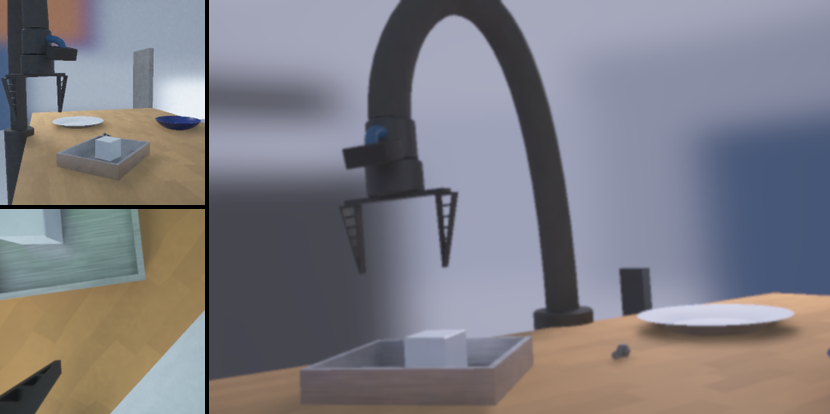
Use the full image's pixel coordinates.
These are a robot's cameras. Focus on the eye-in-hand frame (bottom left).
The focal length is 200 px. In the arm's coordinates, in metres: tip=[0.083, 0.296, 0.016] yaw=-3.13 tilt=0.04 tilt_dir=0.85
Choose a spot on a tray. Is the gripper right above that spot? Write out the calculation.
Tray: at (46, 265)
Going straight down, the gripper lands at: (142, 325)
Offset right in the image ≈ -0.100 m
Offset up in the image ≈ 0.063 m
Image right, in the arm's axes = (cos(yaw), sin(yaw)) = (cos(-3.13), sin(-3.13)) = (-1.000, -0.012)
Image up, in the arm's axes = (-sin(yaw), cos(yaw)) = (0.012, -1.000)
Move = offset right × image right + offset up × image up = -0.100 × (-1.000, -0.012) + 0.063 × (0.012, -1.000) = (0.101, -0.062) m
Target = tip + move = (0.083, 0.296) + (0.101, -0.062) = (0.184, 0.234) m
Length of the move = √(0.101² + (-0.062)²) = 0.119 m
Lined up (within 0.02 m)? 0.119 ≥ 0.02, so no
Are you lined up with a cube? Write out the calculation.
Cube: at (27, 219)
Going straight down, the gripper lands at: (142, 325)
Offset right in the image ≈ -0.094 m
Offset up in the image ≈ 0.096 m
Image right, in the arm's axes = (cos(yaw), sin(yaw)) = (cos(-3.13), sin(-3.13)) = (-1.000, -0.012)
Image up, in the arm's axes = (-sin(yaw), cos(yaw)) = (0.012, -1.000)
Move = offset right × image right + offset up × image up = -0.094 × (-1.000, -0.012) + 0.096 × (0.012, -1.000) = (0.095, -0.095) m
Target = tip + move = (0.083, 0.296) + (0.095, -0.095) = (0.178, 0.201) m
Length of the move = √(0.095² + (-0.095)²) = 0.134 m
Lined up (within 0.02 m)? 0.134 ≥ 0.02, so no
